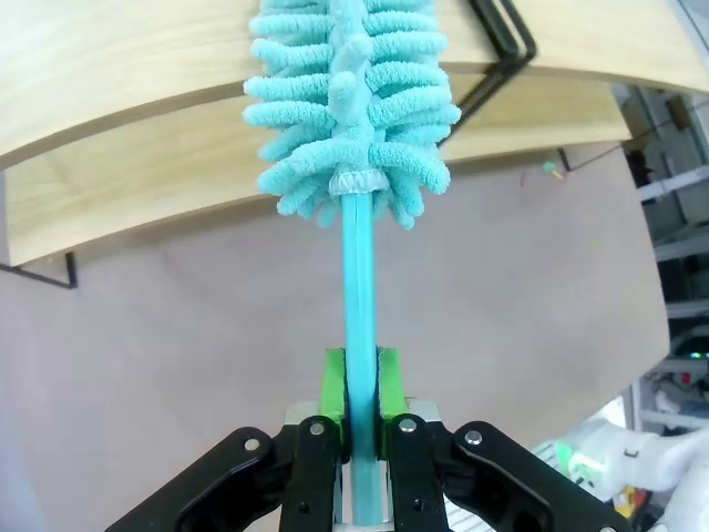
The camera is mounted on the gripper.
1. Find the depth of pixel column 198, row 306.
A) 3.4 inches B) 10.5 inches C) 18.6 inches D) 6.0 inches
C)
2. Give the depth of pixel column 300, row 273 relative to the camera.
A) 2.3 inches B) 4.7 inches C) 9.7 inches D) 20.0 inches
D)
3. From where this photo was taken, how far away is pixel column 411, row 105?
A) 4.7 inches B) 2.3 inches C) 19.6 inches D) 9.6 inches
A)
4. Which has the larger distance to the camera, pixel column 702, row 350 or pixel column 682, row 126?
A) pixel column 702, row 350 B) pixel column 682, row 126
B)
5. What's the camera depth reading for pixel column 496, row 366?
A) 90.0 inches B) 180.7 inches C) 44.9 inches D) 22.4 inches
D)
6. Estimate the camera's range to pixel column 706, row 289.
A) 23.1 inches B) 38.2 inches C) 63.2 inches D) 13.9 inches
C)
